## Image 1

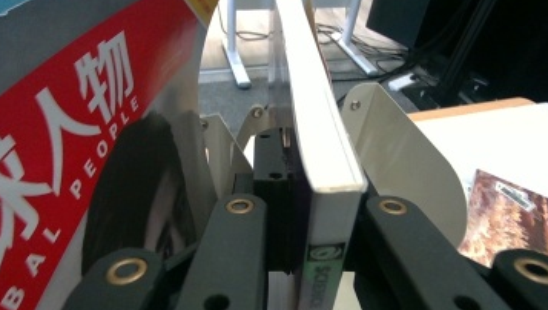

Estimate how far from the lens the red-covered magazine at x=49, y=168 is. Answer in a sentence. The z-distance from the camera to the red-covered magazine at x=49, y=168 is 10.1 cm.
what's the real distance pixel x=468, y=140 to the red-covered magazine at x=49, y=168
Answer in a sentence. The distance of pixel x=468, y=140 from the red-covered magazine at x=49, y=168 is about 54.9 cm.
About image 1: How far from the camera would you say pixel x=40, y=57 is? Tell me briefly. Pixel x=40, y=57 is at a depth of 9.3 cm.
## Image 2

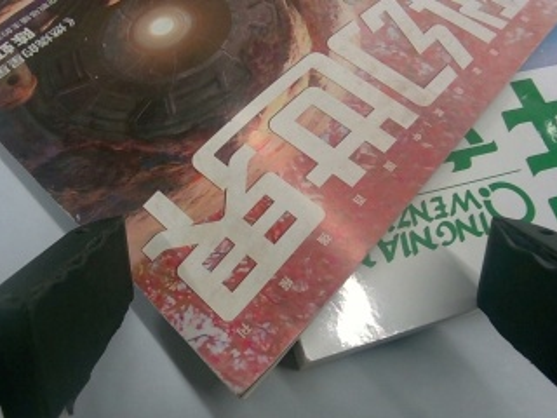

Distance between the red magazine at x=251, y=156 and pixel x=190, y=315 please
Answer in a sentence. A string stretched from the red magazine at x=251, y=156 to pixel x=190, y=315 would measure 4.8 cm.
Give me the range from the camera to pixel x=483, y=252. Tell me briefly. The camera sees pixel x=483, y=252 at a depth of 10.4 cm.
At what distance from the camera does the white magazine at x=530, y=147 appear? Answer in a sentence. The z-distance from the camera to the white magazine at x=530, y=147 is 12.4 cm.
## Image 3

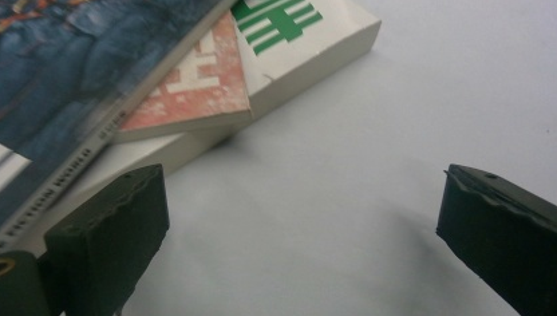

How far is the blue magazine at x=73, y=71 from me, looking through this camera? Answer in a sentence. From the lens, the blue magazine at x=73, y=71 is about 9.9 cm away.
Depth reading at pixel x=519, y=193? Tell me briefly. The z-distance from the camera to pixel x=519, y=193 is 6.8 cm.
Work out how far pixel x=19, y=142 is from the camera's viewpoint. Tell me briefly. Pixel x=19, y=142 is at a depth of 8.5 cm.
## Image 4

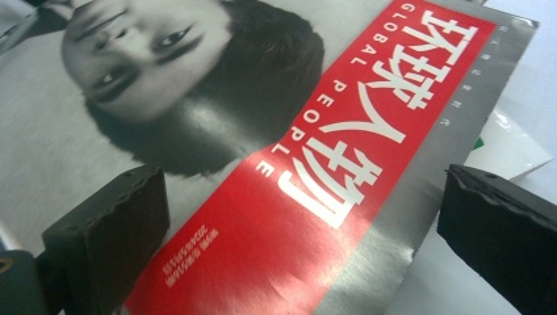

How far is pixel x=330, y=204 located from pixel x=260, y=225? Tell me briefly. The estimated distance from pixel x=260, y=225 to pixel x=330, y=204 is 2.2 cm.
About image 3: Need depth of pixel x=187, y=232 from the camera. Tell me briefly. The depth of pixel x=187, y=232 is 10.5 cm.
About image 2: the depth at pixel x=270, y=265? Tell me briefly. The depth of pixel x=270, y=265 is 9.4 cm.
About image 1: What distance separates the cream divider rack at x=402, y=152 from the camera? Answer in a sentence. Relative to the camera, the cream divider rack at x=402, y=152 sits at a depth of 25.0 cm.
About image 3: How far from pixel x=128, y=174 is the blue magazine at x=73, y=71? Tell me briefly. Straight-line distance, the blue magazine at x=73, y=71 to pixel x=128, y=174: 5.0 cm.
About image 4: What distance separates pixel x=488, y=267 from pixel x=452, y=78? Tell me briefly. As the crow flies, pixel x=488, y=267 to pixel x=452, y=78 is 7.0 cm.
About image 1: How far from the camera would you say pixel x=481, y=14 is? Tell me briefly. The z-distance from the camera to pixel x=481, y=14 is 144.4 cm.
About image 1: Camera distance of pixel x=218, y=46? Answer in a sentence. Seen from the camera, pixel x=218, y=46 lies at a depth of 206.7 cm.
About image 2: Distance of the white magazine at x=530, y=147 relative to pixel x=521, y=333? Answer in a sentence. The estimated distance from the white magazine at x=530, y=147 to pixel x=521, y=333 is 7.4 cm.
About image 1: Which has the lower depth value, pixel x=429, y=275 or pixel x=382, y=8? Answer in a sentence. Of the two, pixel x=429, y=275 and pixel x=382, y=8, the one nearest the camera is pixel x=429, y=275.
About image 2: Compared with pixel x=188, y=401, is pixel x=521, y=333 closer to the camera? Yes
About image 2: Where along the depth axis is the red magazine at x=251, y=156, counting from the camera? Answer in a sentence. From where the picture was taken, the red magazine at x=251, y=156 is about 11.0 cm away.
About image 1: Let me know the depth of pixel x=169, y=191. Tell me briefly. The distance from the camera to pixel x=169, y=191 is 19.4 cm.
